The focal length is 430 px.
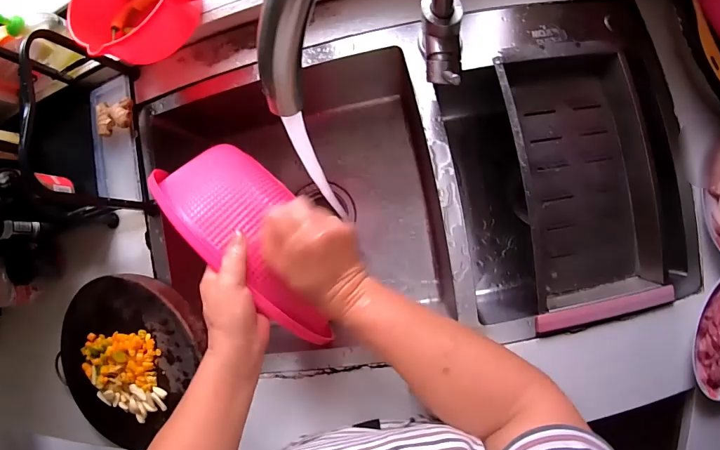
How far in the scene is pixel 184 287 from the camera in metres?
0.54

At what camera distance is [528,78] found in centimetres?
53.0

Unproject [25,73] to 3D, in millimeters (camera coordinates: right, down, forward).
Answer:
(-338, -165, 328)

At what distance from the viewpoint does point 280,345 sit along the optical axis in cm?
52.0

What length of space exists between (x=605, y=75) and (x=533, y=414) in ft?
1.53

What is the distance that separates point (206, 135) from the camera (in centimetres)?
64.6

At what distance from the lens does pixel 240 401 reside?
1.194ft

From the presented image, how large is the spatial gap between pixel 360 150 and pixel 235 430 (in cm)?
46.7

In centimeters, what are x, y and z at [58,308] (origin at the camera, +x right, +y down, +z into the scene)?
(-52.2, 14.9, 61.1)

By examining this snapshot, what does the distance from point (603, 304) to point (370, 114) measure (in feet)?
1.49

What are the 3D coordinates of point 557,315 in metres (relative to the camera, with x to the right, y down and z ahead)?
(0.241, 0.104, 0.469)

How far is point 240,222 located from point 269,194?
0.05 meters

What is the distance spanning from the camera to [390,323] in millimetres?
378

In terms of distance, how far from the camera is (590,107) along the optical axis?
524 mm

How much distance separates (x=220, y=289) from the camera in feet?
1.24

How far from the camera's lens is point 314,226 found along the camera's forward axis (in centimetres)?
39.8
